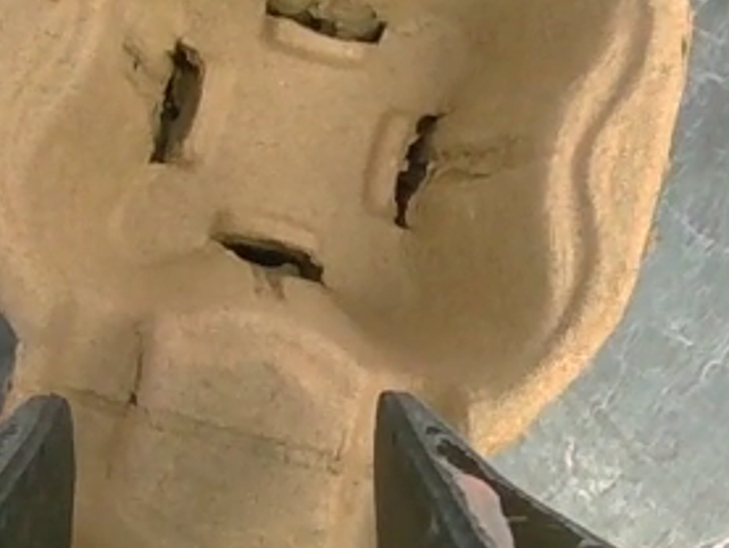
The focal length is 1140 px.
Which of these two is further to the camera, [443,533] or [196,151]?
[196,151]

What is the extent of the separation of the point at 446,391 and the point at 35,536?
76 mm

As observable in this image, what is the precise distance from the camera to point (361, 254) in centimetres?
21.1

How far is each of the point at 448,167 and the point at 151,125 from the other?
0.054 meters

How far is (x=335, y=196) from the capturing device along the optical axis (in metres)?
0.212

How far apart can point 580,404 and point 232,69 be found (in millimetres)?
114

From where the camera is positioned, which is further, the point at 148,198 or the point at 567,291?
the point at 148,198

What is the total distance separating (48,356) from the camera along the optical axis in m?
0.161

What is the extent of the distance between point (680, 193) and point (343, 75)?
10.0 centimetres

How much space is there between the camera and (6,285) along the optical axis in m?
0.162

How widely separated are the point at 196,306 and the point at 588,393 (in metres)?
0.124

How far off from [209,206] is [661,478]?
129mm

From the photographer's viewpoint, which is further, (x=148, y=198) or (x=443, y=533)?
(x=148, y=198)

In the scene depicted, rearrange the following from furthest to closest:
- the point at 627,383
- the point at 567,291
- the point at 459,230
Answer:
the point at 627,383, the point at 459,230, the point at 567,291

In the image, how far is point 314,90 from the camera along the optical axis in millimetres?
213

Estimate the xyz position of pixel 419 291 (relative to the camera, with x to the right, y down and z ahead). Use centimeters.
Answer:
(0.9, 0.3, 20.6)

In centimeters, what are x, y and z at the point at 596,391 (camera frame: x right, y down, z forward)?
(5.2, 2.7, 26.6)

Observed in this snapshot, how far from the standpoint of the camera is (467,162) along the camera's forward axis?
7.88 inches

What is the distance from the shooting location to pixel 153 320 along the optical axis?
165 millimetres

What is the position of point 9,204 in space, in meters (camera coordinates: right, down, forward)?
(-0.053, -0.010, 0.163)

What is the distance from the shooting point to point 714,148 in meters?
0.278

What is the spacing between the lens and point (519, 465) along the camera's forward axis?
261mm

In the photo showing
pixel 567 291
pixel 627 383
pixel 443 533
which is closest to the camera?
pixel 443 533
